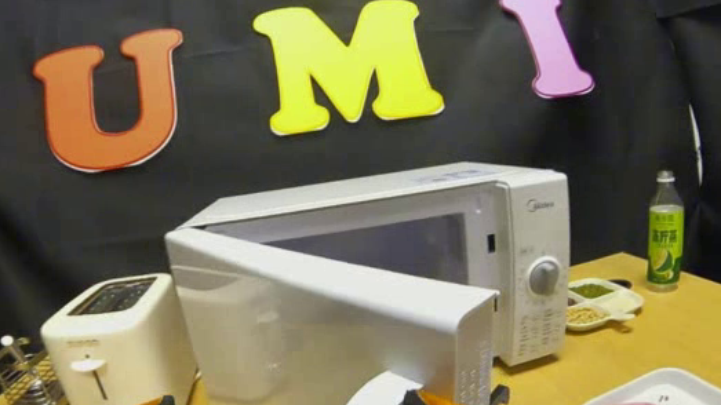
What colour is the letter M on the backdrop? Bright yellow
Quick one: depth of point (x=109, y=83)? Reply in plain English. Maybe 69.5 cm.
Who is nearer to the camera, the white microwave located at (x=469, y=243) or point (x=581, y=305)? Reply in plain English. Should be the white microwave located at (x=469, y=243).
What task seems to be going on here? Opening or closing the microwave door
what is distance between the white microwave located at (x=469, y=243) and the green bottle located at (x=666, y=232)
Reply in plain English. I'd say 37.7 cm.
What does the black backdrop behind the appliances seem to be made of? It seems to be made of fabric.
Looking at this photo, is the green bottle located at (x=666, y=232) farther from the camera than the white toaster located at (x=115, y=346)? Yes.
